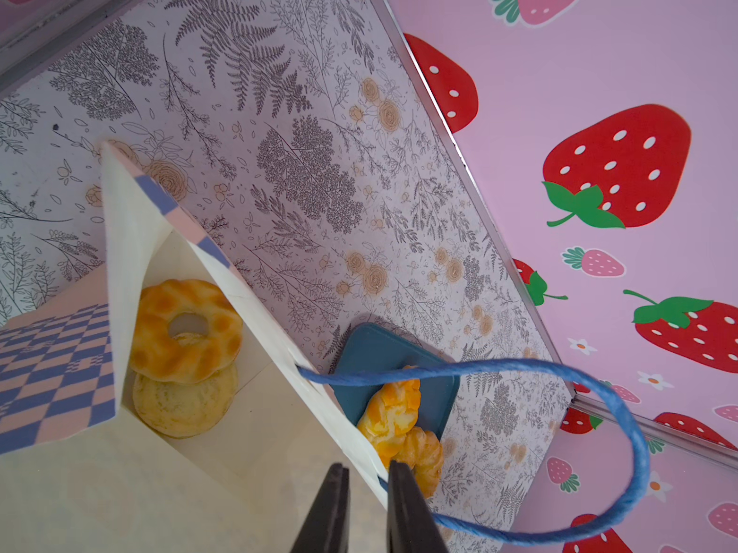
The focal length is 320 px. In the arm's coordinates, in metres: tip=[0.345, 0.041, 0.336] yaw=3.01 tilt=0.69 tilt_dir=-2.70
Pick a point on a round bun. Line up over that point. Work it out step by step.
Round bun: pixel (165, 359)
Where the gripper would land: (220, 321)
Gap right in the picture: about -0.047 m
Gap up in the picture: about -0.023 m
Picture right, in the arm's axes = (cos(yaw), sin(yaw)) = (cos(3.01), sin(3.01)) = (-0.991, 0.131)
Picture up, in the arm's axes = (-sin(yaw), cos(yaw)) = (-0.131, -0.991)
Move = gap right * picture right + gap up * picture up = -0.047 * (-0.991, 0.131) + (-0.023) * (-0.131, -0.991) = (0.050, 0.017) m
New position = tip + move = (0.345, 0.041) + (0.050, 0.017) = (0.395, 0.058) m
Length of the move = sqrt(0.050^2 + 0.017^2) = 0.053 m
Lined up already (within 0.02 m)? 0.053 >= 0.02, so no
